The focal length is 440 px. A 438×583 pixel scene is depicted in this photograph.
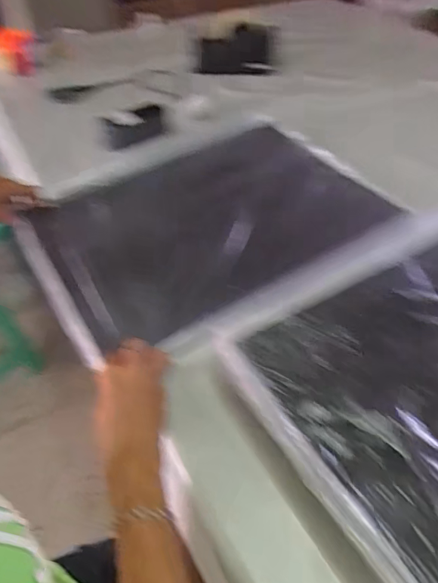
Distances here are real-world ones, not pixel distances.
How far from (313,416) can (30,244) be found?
474mm

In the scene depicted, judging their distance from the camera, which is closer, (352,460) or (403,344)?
(352,460)

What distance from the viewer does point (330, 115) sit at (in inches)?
41.40

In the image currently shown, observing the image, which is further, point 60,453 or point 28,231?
point 60,453

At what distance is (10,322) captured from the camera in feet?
5.062

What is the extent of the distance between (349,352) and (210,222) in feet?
1.153

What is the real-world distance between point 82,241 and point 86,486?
0.915 meters

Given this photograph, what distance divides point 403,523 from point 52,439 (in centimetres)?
132.5

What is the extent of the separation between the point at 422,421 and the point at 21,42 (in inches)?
50.70

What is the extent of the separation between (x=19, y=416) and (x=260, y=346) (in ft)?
4.255

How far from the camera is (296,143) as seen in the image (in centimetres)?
82.8

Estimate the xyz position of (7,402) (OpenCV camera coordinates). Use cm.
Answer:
(-71.2, 37.3, 149.5)

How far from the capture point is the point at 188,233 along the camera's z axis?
2.292ft

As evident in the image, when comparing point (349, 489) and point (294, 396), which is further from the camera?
point (294, 396)

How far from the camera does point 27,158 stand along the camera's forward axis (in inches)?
38.08

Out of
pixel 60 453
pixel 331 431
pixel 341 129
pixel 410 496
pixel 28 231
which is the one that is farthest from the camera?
pixel 60 453

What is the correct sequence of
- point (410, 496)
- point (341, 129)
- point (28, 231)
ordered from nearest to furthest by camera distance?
point (410, 496) → point (28, 231) → point (341, 129)

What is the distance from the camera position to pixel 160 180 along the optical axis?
2.490 ft

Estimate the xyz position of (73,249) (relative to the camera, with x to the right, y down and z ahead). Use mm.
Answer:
(-211, -61, 641)

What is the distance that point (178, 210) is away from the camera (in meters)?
0.718

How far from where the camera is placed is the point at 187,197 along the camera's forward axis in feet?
2.402

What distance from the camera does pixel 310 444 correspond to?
36.3 cm

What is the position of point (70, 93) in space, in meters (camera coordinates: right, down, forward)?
(-0.335, -0.446, 0.999)
